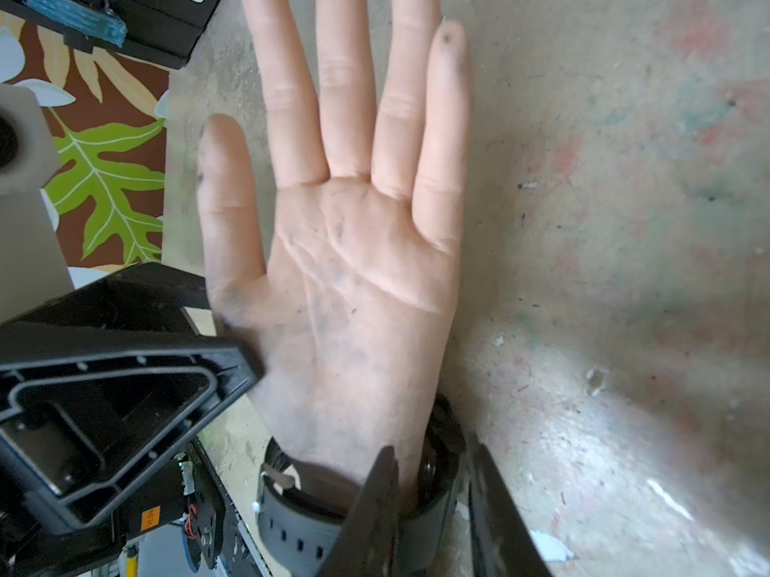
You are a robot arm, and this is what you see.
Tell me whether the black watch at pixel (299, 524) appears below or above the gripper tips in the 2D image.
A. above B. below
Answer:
B.
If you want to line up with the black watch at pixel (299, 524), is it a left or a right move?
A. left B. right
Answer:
A.
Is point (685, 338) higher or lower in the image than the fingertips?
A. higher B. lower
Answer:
A.
